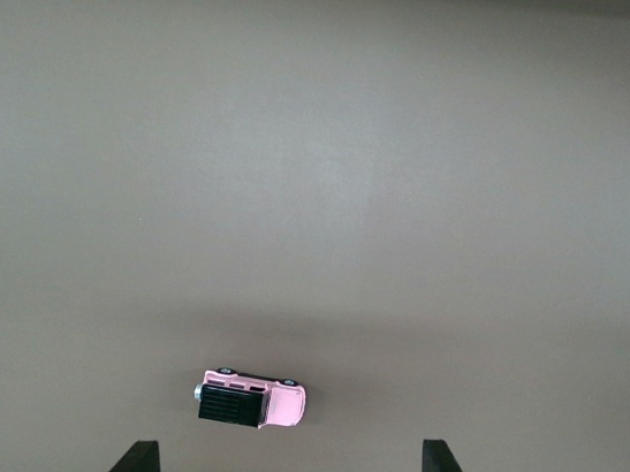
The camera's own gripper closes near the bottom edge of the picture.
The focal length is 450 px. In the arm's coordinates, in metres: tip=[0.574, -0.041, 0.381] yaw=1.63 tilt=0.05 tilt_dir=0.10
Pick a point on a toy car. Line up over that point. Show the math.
Toy car: at (236, 397)
Going straight down, the gripper lands at: (311, 286)
Gap right in the image: about -0.088 m
Gap up in the image: about -0.119 m
Image right, in the arm's axes = (cos(yaw), sin(yaw)) = (cos(1.63), sin(1.63)) = (-0.059, 0.998)
Image up, in the arm's axes = (-sin(yaw), cos(yaw)) = (-0.998, -0.059)
Move = gap right * image right + gap up * image up = -0.088 * (-0.059, 0.998) + (-0.119) * (-0.998, -0.059) = (0.124, -0.081) m
Target = tip + move = (0.574, -0.041) + (0.124, -0.081) = (0.698, -0.122) m
Distance to move = sqrt(0.124^2 + (-0.081)^2) = 0.148 m
Lined up to begin with (within 0.02 m)? 0.148 >= 0.02, so no
